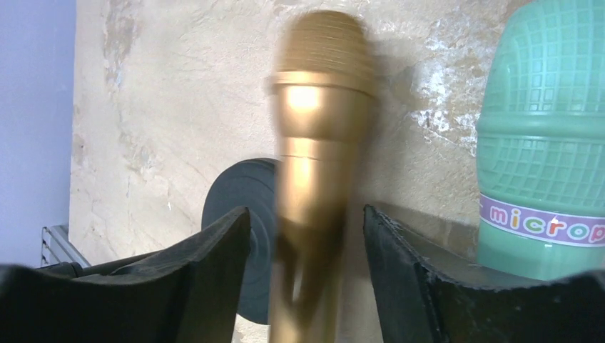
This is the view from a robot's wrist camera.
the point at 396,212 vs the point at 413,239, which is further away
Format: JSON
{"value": "point at 396,212"}
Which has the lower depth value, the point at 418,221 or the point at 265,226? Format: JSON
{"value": "point at 418,221"}
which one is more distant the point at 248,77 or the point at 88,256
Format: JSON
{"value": "point at 88,256"}
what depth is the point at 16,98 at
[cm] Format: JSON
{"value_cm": 45}
